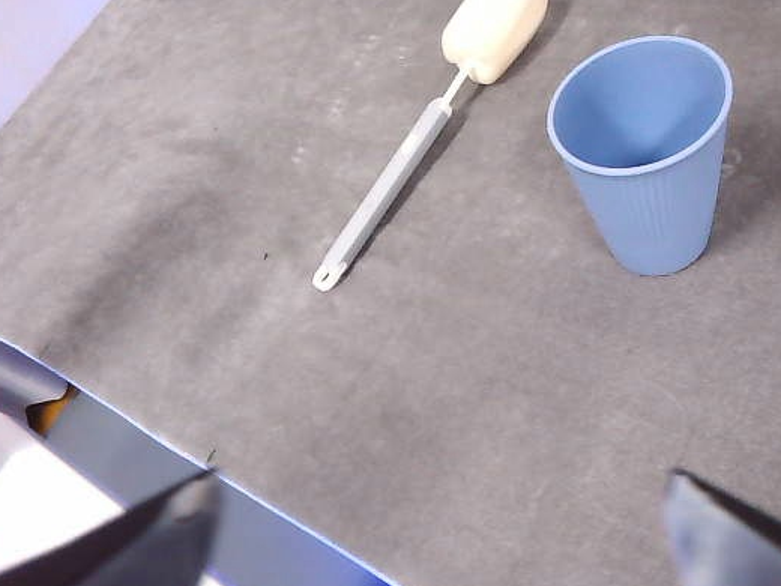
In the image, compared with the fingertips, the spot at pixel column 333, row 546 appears lower.
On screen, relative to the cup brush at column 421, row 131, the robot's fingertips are lower.
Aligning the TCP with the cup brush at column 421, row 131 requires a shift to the left.
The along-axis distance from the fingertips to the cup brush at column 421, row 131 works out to 0.40 m.
